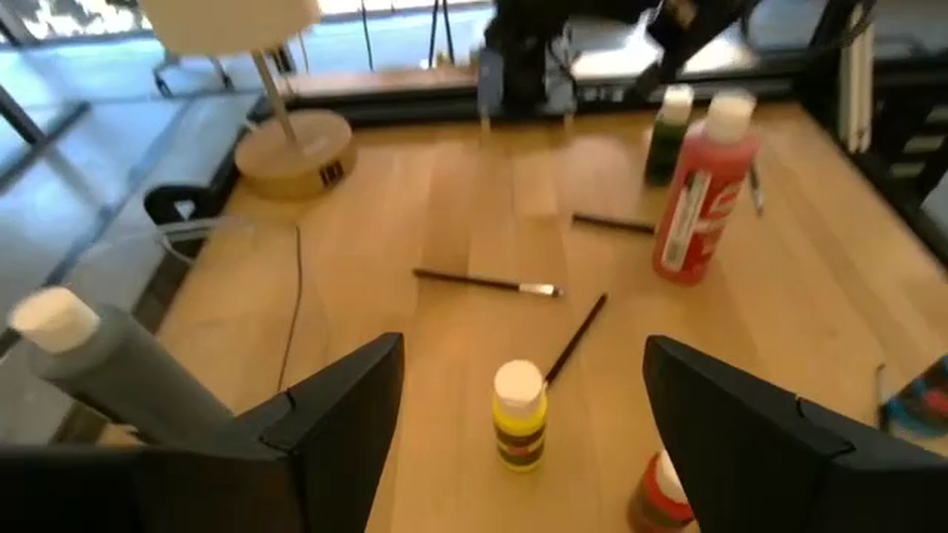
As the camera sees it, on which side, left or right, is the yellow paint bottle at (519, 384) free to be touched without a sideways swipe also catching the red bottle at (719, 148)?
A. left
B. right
A.
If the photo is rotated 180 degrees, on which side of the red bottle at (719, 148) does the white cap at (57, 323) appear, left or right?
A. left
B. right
B.
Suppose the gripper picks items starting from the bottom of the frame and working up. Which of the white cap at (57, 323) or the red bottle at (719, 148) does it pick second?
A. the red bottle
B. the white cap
A.
